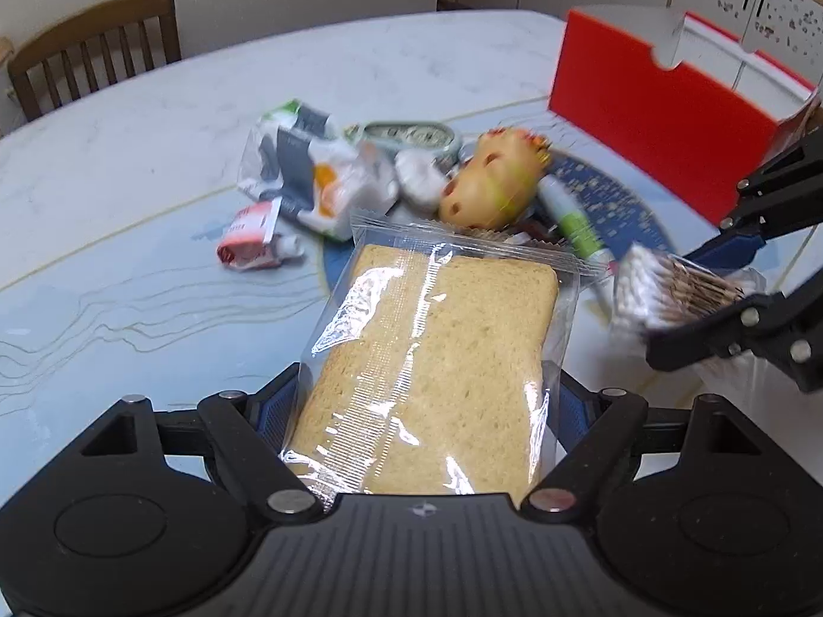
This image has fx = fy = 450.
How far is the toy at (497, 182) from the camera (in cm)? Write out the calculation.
True size ≈ 4.5 cm
Opposite edges: (467, 161), (528, 204)
Size in the image = √((528 - 467)² + (204 - 161)²) = 75 px
Depth = focal length · true size / size in the image = 450 · 4.5 / 75 = 27.0 cm
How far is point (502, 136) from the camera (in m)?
0.267
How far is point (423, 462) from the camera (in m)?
0.115
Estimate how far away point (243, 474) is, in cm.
6.5
